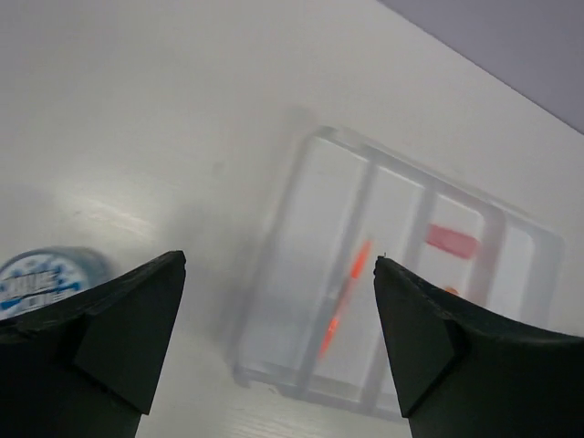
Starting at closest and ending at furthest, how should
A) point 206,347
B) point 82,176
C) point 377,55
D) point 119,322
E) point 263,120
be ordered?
point 119,322 < point 82,176 < point 206,347 < point 263,120 < point 377,55

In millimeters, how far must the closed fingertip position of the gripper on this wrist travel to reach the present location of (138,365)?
64

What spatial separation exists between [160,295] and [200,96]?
27.1cm

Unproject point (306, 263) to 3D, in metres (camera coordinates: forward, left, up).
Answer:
(0.373, -0.015, -0.042)

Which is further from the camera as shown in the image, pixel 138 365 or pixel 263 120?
pixel 263 120

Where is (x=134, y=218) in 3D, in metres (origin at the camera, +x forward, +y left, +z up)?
(0.326, 0.144, 0.003)

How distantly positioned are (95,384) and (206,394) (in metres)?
0.289

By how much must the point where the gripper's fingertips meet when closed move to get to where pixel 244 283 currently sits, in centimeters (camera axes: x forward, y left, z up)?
(20.6, 4.1, -4.4)

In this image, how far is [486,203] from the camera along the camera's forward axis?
17.59 inches

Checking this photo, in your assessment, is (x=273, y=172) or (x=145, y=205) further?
(x=273, y=172)

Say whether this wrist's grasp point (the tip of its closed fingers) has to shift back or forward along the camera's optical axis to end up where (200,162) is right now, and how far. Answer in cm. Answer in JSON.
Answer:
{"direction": "forward", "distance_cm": 19.6}

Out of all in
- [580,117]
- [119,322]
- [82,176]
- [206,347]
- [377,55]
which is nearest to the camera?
[119,322]

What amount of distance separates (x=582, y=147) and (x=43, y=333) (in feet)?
2.144

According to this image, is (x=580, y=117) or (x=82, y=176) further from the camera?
(x=580, y=117)

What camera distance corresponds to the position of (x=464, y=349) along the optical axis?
70 millimetres

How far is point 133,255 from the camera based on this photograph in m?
0.326

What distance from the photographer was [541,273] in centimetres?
47.2

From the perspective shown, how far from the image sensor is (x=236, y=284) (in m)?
0.353

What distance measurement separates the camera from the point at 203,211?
345 millimetres

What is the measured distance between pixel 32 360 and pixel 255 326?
303 mm

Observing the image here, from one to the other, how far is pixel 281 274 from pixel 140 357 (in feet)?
0.851

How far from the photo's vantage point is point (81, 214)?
31.3 cm

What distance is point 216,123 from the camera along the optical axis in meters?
0.351

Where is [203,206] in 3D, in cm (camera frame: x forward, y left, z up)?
(34.5, 8.5, 1.5)

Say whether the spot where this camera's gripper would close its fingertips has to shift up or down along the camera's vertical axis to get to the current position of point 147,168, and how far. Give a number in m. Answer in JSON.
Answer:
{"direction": "up", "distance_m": 0.067}

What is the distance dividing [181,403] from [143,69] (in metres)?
0.315

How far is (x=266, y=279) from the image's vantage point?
361 millimetres
